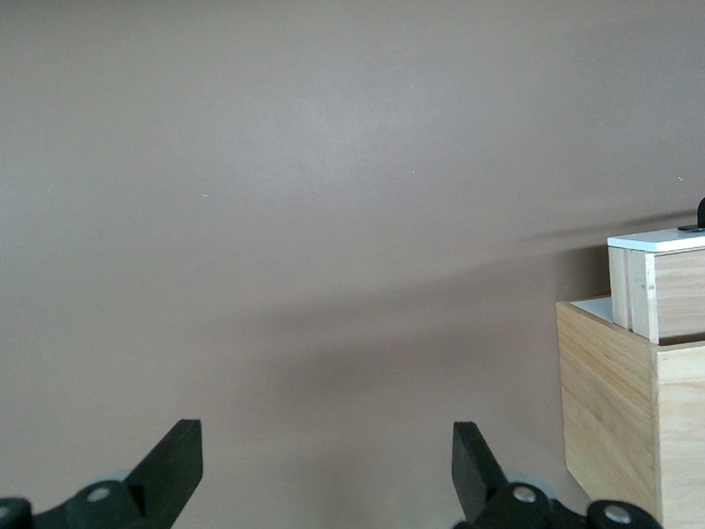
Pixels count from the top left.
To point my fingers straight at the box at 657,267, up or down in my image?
up

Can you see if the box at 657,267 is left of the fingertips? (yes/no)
No

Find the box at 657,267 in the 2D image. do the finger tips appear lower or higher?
Lower

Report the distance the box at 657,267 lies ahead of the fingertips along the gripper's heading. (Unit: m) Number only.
0.231

